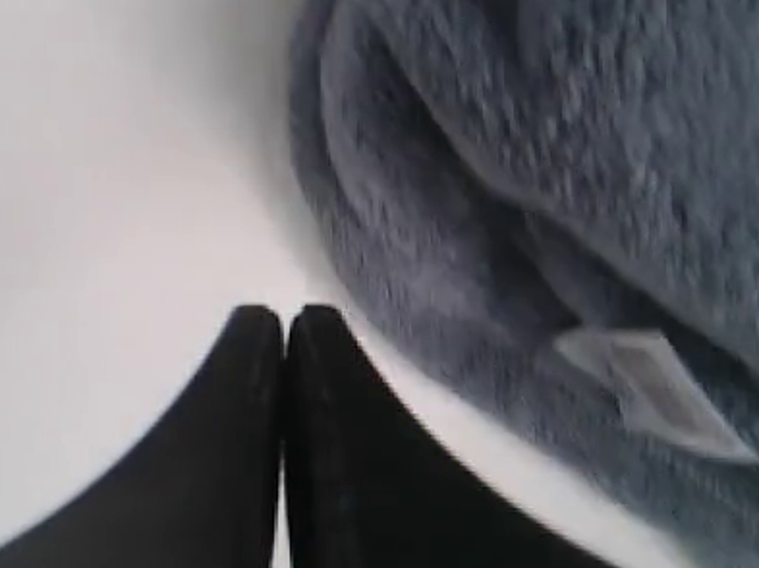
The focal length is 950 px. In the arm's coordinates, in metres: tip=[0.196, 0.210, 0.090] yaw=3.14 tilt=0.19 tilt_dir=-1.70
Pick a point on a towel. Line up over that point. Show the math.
Towel: at (584, 22)
Spot straight below the gripper: (262, 231)
Error right in the picture ~ 0.042 m
Error up in the picture ~ 0.050 m
Picture right, in the arm's axes = (cos(yaw), sin(yaw)) = (cos(3.14), sin(3.14)) = (-1.000, 0.002)
Picture up, in the arm's axes = (-sin(yaw), cos(yaw)) = (-0.002, -1.000)
Move = error right * picture right + error up * picture up = 0.042 * (-1.000, 0.002) + 0.050 * (-0.002, -1.000) = (-0.042, -0.050) m
Goal = tip + move = (0.196, 0.210) + (-0.042, -0.050) = (0.154, 0.160) m
Distance to move = sqrt((-0.042)**2 + (-0.050)**2) = 0.065 m
Lined up already (within 0.02 m)? 0.065 >= 0.02, so no
